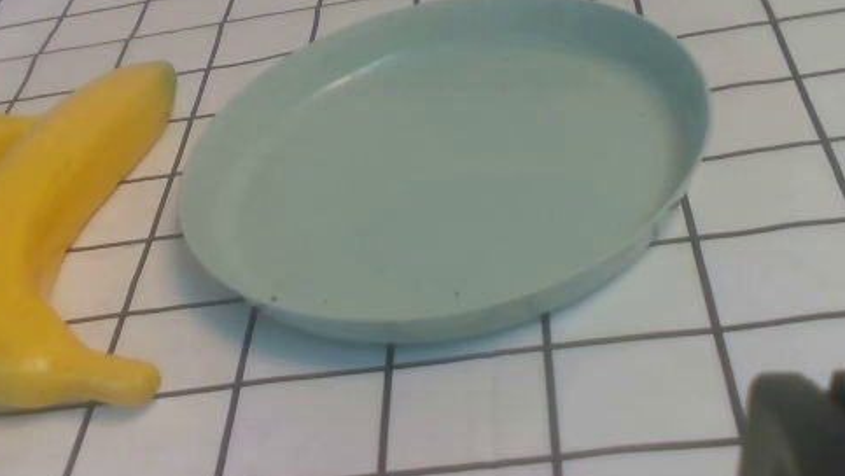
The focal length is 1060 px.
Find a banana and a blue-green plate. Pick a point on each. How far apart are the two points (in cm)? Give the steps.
Banana: at (7, 237), depth ~ 37.5 cm
Blue-green plate: at (453, 165), depth ~ 40.7 cm
Gap across the image ~ 16.0 cm
Depth gap = 40.7 - 37.5 = 3.2 cm
Distance = sqrt(gap across the image**2 + depth gap**2) = sqrt(16.0**2 + 3.2**2) = 16.3 cm
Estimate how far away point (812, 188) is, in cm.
36.0
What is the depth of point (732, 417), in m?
0.296
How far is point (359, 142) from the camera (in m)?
0.432
